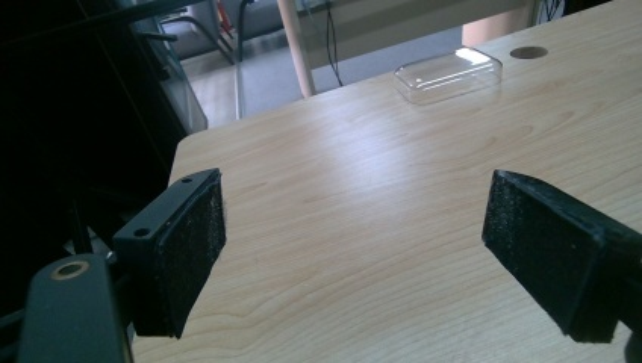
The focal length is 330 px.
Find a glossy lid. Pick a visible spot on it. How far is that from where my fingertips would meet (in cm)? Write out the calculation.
Where the fingertips would meet: pixel (350, 187), depth ≈ 11.2 cm
Glossy lid: pixel (448, 73), depth ≈ 44.5 cm
Ahead = object depth - fingertip depth = 44.5 - 11.2 = 33.3 cm
Right of the fingertips ≈ 16.4 cm
Down from the fingertips ≈ -14.9 cm
Straight-line distance = sqrt(ahead^2 + right^2 + down^2) = sqrt(33.3^2 + 16.4^2 + (-14.9)^2) = 40.0 cm
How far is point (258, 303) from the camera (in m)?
0.264
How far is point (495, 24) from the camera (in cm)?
156.9
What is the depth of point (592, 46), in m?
0.456
